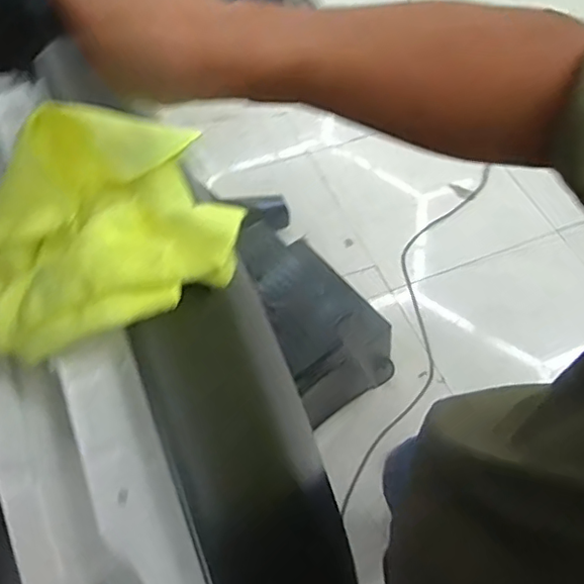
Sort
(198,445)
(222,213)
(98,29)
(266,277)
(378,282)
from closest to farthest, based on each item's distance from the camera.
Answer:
(98,29) < (198,445) < (222,213) < (266,277) < (378,282)

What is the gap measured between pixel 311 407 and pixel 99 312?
1.14 metres

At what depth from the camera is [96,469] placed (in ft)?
1.31

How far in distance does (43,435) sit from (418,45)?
0.39 m

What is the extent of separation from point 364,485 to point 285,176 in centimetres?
92.4

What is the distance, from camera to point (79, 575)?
16.93 inches

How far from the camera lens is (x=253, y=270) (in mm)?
1287

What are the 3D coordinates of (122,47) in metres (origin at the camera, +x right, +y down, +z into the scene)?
(-0.101, -0.146, 0.350)

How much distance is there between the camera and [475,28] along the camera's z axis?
1.032ft

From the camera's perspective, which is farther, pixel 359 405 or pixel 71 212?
pixel 359 405

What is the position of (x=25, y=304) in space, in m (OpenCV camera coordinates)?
(-0.189, 0.009, 0.417)

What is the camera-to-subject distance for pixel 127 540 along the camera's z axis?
38.0 cm

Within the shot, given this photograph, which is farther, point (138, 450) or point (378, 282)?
point (378, 282)

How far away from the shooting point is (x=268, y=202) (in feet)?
5.94

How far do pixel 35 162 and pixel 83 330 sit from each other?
0.13 metres

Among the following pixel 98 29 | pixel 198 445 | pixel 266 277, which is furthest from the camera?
pixel 266 277

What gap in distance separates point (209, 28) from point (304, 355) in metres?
0.92

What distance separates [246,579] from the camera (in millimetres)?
371

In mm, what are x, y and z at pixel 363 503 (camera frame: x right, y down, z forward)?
(162, 481, 1339)

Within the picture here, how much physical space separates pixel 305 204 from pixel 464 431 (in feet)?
4.53

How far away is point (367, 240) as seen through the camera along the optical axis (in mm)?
1837

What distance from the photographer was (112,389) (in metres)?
0.42

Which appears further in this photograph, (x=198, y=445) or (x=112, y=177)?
(x=112, y=177)
